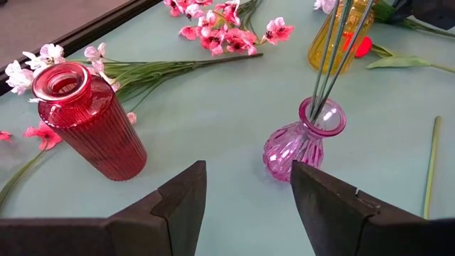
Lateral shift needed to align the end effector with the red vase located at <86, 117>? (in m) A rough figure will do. Left 0.11 m
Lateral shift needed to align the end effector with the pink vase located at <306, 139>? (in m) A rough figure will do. Right 0.05 m
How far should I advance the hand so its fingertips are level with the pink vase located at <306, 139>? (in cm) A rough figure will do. Approximately 8 cm
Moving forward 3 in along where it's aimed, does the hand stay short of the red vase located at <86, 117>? Nope
